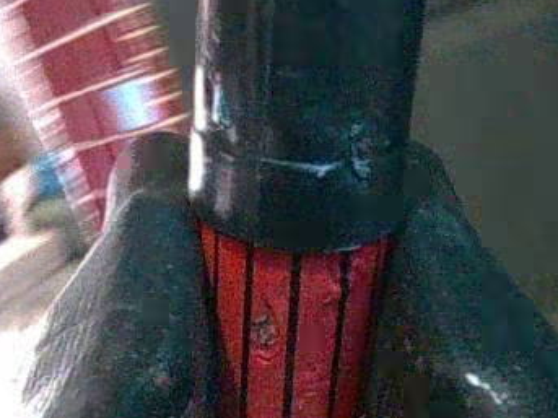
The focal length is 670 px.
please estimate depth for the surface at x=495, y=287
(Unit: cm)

6.4cm from the camera.

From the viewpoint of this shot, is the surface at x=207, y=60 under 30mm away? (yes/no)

No

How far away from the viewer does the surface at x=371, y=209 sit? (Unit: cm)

The camera is 6.6cm from the surface at x=371, y=209.

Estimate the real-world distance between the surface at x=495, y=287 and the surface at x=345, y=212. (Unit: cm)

It's about 1.5cm.

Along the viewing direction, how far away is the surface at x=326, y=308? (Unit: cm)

Roughly 7.1cm.

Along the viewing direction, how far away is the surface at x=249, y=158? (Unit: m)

Approximately 0.066m.

